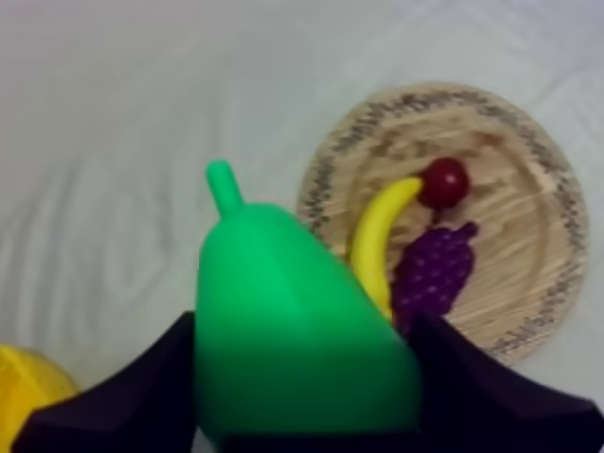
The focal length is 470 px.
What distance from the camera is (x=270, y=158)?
0.532 m

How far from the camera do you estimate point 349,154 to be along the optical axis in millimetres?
513

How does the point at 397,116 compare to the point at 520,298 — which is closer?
the point at 520,298

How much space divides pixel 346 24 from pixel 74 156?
1.308 feet

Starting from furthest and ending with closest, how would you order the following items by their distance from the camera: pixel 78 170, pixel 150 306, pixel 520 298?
pixel 78 170
pixel 150 306
pixel 520 298

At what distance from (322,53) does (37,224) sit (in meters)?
0.435

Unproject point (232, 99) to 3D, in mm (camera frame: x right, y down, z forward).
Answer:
(-85, -156, 555)

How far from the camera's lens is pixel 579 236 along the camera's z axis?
454mm

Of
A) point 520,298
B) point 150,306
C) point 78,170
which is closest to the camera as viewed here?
point 520,298

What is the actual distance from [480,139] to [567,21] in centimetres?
24.9

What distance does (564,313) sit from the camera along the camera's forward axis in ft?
1.442

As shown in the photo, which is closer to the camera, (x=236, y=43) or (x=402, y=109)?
(x=402, y=109)

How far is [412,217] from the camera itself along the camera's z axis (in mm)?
497

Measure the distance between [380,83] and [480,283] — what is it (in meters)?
0.259

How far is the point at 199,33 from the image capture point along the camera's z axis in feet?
1.897

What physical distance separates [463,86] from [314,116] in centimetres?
18.2

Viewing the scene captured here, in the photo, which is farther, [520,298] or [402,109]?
[402,109]

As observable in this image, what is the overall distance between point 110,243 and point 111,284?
1.98 inches

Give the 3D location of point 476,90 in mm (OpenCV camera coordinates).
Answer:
(206, -160, 507)

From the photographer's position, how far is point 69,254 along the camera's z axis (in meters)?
0.539

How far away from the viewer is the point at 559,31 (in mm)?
523

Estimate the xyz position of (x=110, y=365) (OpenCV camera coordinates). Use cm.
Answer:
(-22.6, 16.4, 50.1)

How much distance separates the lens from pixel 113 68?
52.5cm
